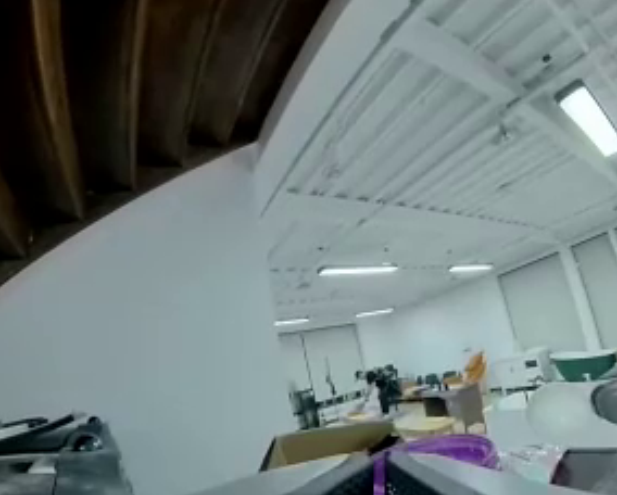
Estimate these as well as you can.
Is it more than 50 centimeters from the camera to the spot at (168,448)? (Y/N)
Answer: Y.
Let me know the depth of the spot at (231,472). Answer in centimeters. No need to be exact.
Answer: 137 centimeters.
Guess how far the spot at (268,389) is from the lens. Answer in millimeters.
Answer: 1675 millimeters.
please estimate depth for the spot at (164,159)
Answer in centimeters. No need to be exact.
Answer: 163 centimeters.
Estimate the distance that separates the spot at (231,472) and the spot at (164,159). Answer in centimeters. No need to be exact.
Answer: 156 centimeters.
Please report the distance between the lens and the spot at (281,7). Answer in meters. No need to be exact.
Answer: 1.17 meters.
